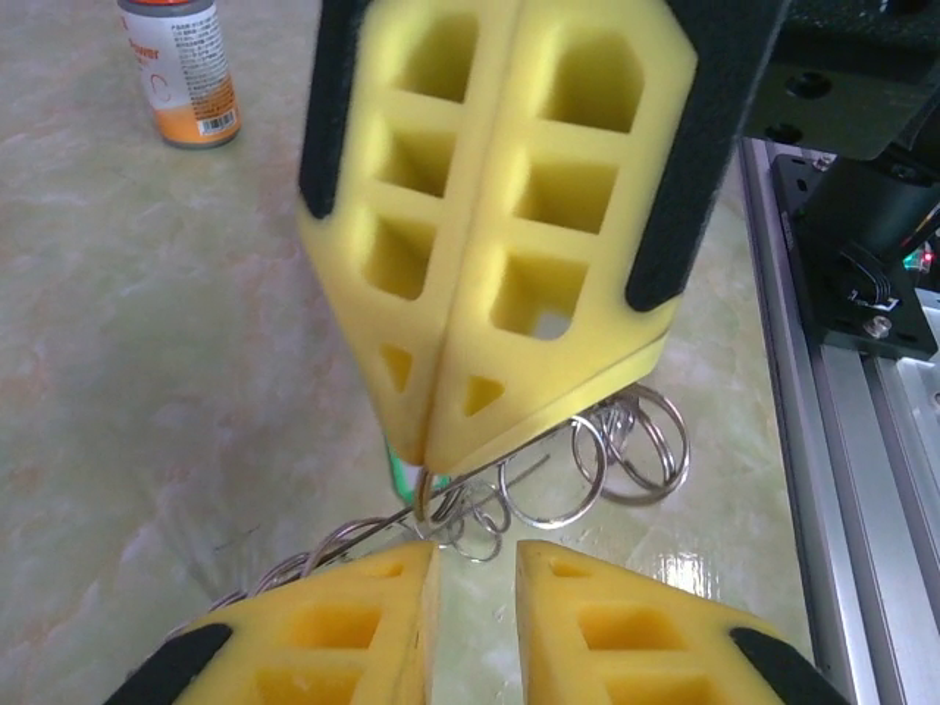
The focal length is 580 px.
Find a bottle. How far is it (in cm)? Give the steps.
Location: (174, 35)
Edge pixels: (141, 79), (225, 59)
Apparent size = sqrt((225 - 141)^2 + (79 - 59)^2) = 86 px
Physical size: about 5.2 cm
Distance from the camera = focal length * physical size / apparent size = 580 * 5.2 / 86 = 35.1 cm
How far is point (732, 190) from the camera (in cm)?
42.5
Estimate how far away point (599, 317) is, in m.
0.066
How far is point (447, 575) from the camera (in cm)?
22.0
